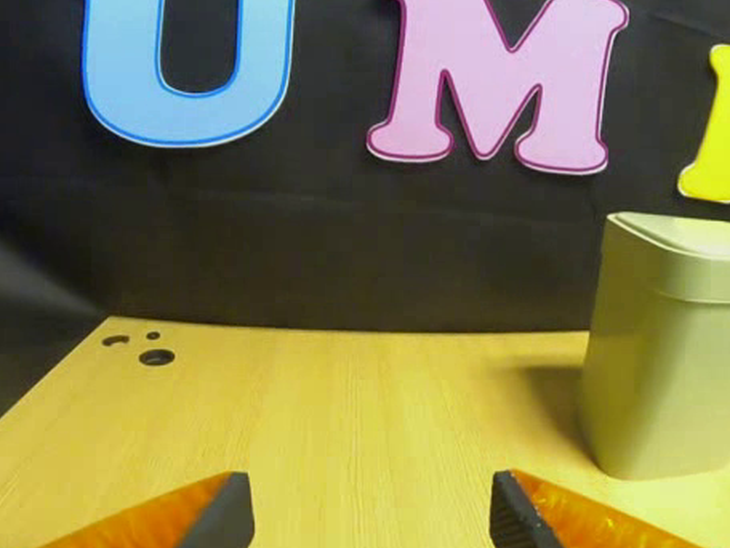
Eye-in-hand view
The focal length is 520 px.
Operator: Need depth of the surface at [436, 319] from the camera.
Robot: Roughly 0.817 m
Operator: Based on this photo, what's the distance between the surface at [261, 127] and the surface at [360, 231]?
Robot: Roughly 0.217 m
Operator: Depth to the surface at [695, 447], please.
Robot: Roughly 0.438 m
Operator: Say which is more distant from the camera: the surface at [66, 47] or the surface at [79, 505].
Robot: The surface at [66, 47]
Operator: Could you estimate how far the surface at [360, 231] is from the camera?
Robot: Roughly 0.740 m
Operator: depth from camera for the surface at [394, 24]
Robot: Roughly 0.606 m
